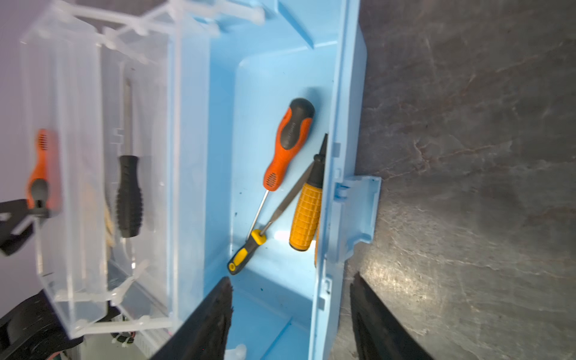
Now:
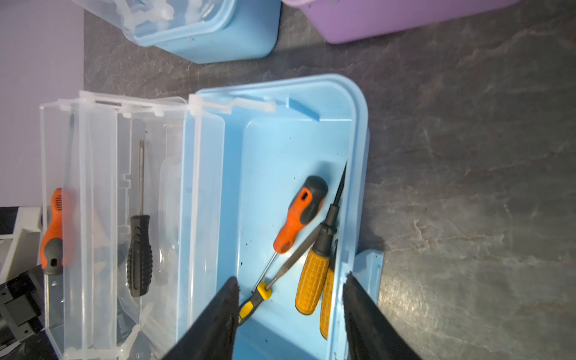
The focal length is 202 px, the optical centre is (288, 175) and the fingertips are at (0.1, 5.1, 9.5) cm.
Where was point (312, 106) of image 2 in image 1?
[304, 26]
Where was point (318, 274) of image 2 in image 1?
[312, 206]
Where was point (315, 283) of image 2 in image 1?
[309, 216]
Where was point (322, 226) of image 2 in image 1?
[317, 157]
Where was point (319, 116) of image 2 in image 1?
[313, 42]
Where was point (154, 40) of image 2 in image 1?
out of view
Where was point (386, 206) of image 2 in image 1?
[384, 130]
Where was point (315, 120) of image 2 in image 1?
[308, 47]
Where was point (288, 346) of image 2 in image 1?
[283, 292]
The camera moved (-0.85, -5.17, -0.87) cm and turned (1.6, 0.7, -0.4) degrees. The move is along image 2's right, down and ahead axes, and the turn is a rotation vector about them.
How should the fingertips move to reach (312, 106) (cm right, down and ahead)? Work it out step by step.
Match in image 1: (304, 26)
Lens distortion: small
With the camera's turn undone = (304, 26) rotated by (-1.6, -0.7, 0.4) degrees = (302, 35)
Shift in y = 35 − 106 = -71 px
Pixels from centre = 35 − 175 = -140 px
Depth = (focal length × move down − pixels from centre × move ahead) / shift = (202 × (-5.17) − (-140) × (-0.87)) / (-71) = (-1044.34 − 121.8) / (-71) = -1166.14 / (-71) = 16.4 cm
Right of the camera ≈ 1.9 cm
Down from the camera ≈ -5.2 cm
From the fingertips = (right, down, depth) − fingertips = (1.9, -5.2, 16.4) − (0.1, 5.1, 9.5) = (1.8, -10.3, 6.9) cm
If I closed now, would that point be between the fingertips? no
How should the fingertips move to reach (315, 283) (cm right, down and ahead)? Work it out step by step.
Match in image 1: (309, 216)
Lens distortion: small, but non-square pixels can throw off triangulation
Depth ≈ 18.4 cm
Right of the camera ≈ 2.4 cm
Down from the camera ≈ 9.2 cm
From the fingertips = (right, down, depth) − fingertips = (2.4, 9.2, 18.4) − (0.1, 5.1, 9.5) = (2.3, 4.1, 8.9) cm
If I closed now, would that point be between the fingertips? no
